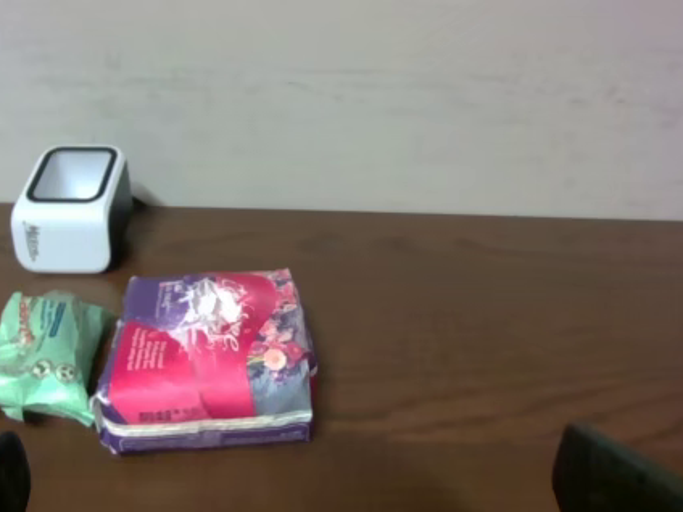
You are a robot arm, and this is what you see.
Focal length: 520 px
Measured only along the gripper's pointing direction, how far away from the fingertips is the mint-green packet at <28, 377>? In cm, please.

18.9 centimetres

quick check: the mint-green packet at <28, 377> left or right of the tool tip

left

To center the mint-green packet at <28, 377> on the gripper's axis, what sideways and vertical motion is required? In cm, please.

left 15.5 centimetres, down 10.8 centimetres

